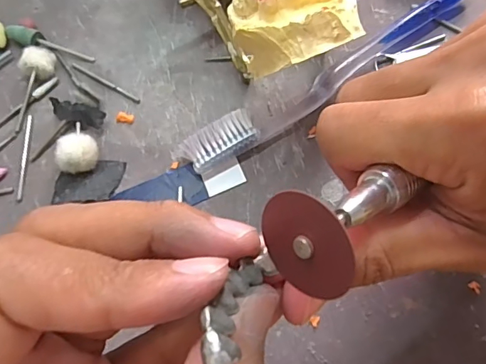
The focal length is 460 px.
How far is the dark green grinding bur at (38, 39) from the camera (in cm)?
25.0
